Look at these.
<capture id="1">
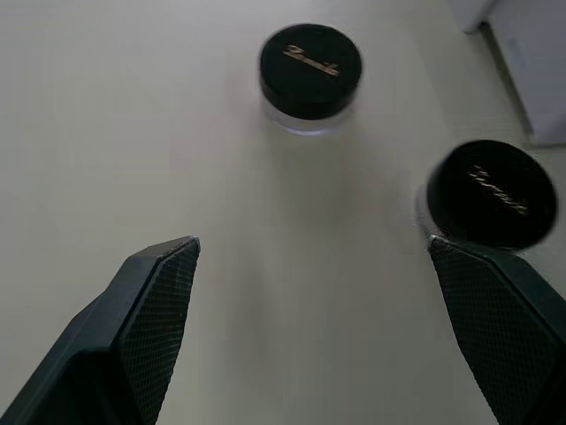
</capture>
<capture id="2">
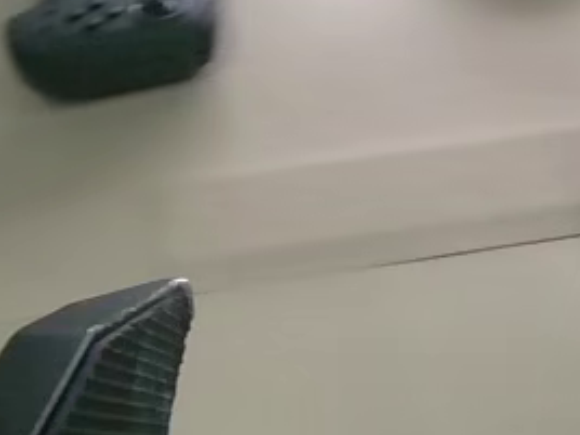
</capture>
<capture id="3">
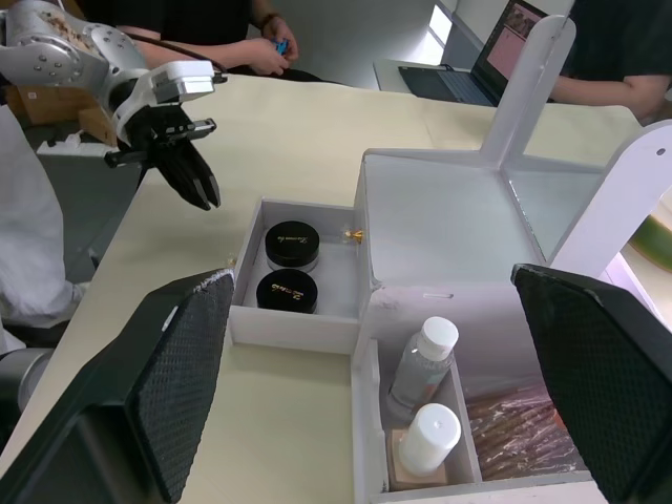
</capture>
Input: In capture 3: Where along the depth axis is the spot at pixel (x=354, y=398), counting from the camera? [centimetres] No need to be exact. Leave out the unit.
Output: 33
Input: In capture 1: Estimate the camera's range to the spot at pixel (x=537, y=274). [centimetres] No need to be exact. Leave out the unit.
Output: 7
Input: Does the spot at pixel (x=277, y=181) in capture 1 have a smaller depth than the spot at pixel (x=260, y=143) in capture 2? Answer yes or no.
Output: Yes
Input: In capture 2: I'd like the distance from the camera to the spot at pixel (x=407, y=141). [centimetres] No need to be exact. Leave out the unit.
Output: 36
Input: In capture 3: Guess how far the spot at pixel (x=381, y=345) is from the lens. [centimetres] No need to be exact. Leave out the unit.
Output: 32
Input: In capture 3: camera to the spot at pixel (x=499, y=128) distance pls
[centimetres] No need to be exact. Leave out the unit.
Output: 37
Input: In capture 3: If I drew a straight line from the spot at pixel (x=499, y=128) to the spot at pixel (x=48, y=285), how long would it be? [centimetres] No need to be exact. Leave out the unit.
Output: 113
